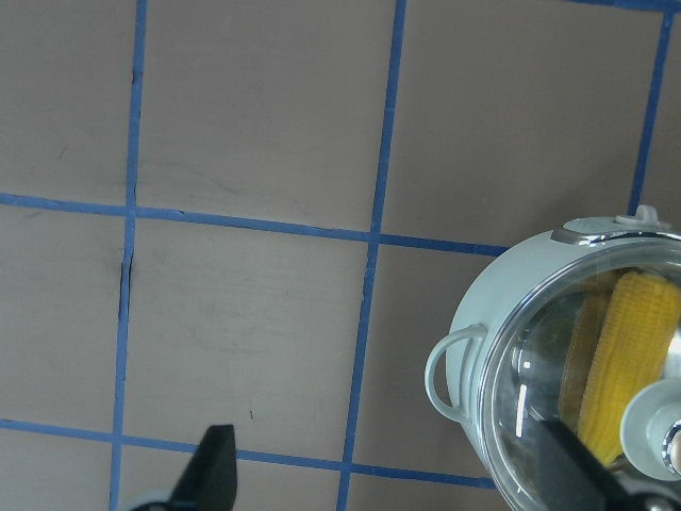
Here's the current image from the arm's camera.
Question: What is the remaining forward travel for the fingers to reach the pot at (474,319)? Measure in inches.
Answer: The remaining forward travel before the fingers are even with the pot at (474,319) is 9.2 in.

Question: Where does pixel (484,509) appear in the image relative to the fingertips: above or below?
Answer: In the image, pixel (484,509) is below the fingertips.

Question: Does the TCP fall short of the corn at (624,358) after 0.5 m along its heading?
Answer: no

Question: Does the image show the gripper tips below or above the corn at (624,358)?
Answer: In the image, the gripper tips are below the corn at (624,358).

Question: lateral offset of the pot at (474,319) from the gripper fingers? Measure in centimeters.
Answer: Lining my fingers up with the pot at (474,319) takes a sideways move of 9.3 cm to the right.

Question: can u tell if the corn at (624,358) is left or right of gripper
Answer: In the photo, the corn at (624,358) is found to the right of the gripper.

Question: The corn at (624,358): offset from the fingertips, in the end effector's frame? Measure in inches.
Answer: Using the gripper's own axes, the move from the fingertips to the corn at (624,358) is 8.3 in to the right, 1.9 in down and 9.0 in forward.

